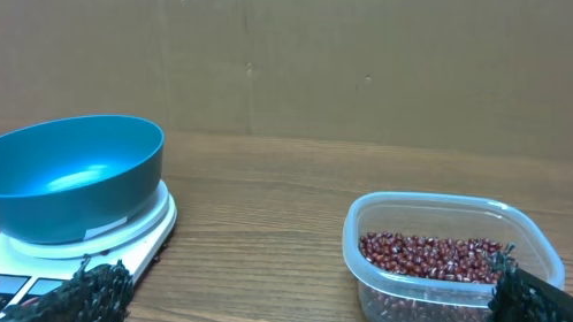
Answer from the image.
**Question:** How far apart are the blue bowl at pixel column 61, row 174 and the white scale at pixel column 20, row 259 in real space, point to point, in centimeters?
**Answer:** 10.6

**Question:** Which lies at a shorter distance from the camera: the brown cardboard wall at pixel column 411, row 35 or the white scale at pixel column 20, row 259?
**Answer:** white scale

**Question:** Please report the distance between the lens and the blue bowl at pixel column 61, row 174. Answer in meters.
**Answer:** 0.424

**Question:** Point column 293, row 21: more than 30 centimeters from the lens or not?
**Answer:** yes

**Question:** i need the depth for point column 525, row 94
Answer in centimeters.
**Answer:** 53.8

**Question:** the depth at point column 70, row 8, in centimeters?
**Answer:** 61.7

